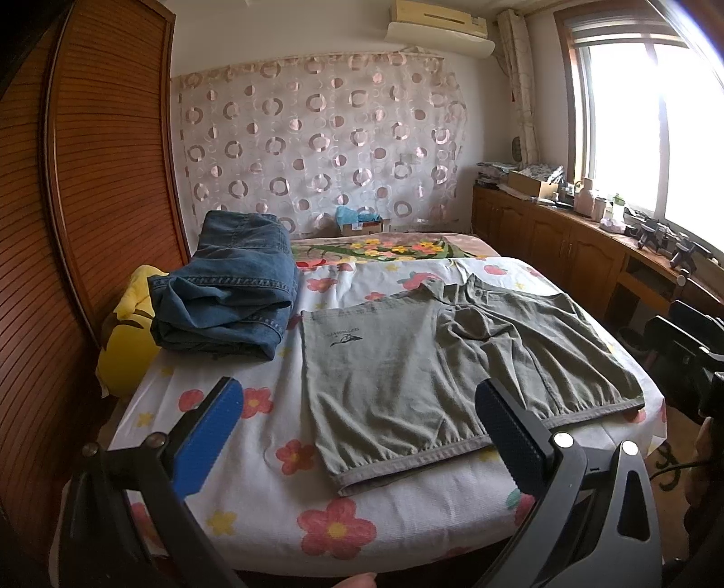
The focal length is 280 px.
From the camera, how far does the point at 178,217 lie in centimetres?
106.3

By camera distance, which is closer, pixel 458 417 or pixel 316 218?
pixel 458 417

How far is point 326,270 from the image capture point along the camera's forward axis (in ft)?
1.704

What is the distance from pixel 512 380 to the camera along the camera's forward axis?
0.819 feet

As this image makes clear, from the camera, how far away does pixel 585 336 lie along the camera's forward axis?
0.990 feet

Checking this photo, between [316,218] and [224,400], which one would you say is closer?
[224,400]

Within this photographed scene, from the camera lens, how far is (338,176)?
1942 mm

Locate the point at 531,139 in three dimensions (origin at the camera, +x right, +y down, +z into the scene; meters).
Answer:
(1.324, -1.242, 1.567)

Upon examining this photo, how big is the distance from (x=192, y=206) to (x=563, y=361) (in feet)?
7.792

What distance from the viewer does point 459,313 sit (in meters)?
0.362

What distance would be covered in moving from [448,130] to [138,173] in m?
2.065

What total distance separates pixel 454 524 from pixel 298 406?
17.5 centimetres

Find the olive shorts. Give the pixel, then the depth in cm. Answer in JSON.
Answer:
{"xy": [453, 361], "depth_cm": 29.2}

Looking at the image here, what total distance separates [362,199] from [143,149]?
1.614 meters

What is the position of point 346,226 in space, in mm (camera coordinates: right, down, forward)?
(-95, -534, 1961)

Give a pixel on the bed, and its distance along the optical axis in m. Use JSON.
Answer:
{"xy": [254, 506], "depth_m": 0.158}

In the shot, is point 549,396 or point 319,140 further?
point 319,140

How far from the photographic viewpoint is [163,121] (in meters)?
0.788

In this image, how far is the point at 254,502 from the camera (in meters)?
0.161
